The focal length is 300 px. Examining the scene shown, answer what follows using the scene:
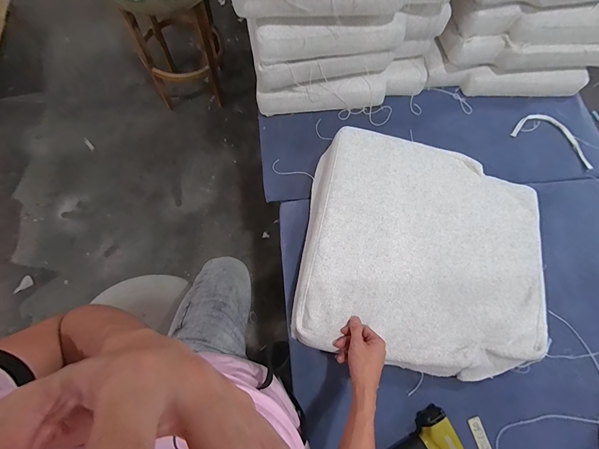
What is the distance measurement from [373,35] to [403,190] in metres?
0.369

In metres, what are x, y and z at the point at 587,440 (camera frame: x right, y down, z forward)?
(0.590, 0.443, 0.625)

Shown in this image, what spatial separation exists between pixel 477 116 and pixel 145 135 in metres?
1.584

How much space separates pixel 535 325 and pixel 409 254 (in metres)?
0.280

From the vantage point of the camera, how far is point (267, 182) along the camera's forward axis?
812 millimetres

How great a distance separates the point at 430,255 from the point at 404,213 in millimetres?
106

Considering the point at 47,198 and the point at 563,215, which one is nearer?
the point at 563,215

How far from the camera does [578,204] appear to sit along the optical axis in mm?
828

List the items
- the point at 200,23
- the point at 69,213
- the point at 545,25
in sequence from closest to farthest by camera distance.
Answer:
1. the point at 545,25
2. the point at 200,23
3. the point at 69,213

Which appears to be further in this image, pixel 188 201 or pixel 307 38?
pixel 188 201

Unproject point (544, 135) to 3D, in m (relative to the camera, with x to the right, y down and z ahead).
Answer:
(0.712, -0.258, 0.886)

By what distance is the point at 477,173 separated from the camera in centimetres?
73.7

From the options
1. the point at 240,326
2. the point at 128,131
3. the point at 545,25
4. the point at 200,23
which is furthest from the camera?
the point at 128,131

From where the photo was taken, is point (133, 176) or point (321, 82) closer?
point (321, 82)

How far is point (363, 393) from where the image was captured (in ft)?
1.605

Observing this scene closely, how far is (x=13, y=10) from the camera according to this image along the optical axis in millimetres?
1744

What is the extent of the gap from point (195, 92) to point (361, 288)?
161.8 centimetres

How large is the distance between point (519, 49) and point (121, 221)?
5.433 ft

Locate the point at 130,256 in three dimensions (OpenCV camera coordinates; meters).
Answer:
(-0.787, 0.151, 1.423)

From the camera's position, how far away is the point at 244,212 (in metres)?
1.541

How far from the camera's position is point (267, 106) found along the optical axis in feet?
2.776

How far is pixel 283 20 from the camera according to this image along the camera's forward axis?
2.137 ft

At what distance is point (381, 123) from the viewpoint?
879 millimetres
